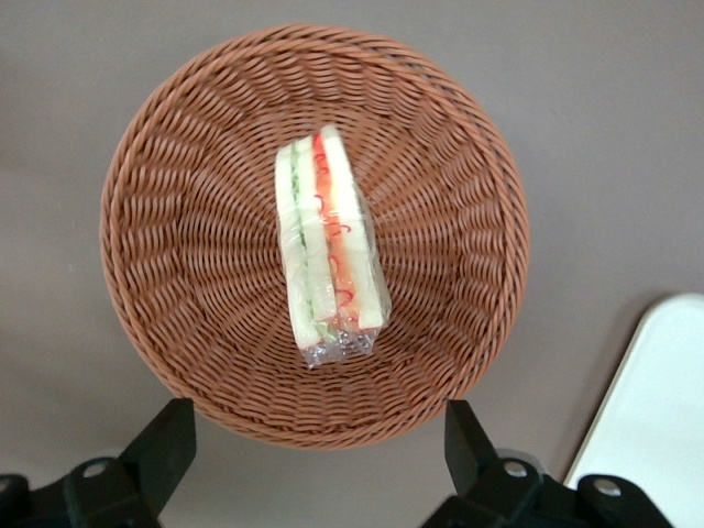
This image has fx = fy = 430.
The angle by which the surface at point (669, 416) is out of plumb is 90°.
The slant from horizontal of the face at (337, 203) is 38°.
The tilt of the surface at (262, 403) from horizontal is 52°.
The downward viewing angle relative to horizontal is 78°.
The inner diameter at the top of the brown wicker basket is 27.2 centimetres.
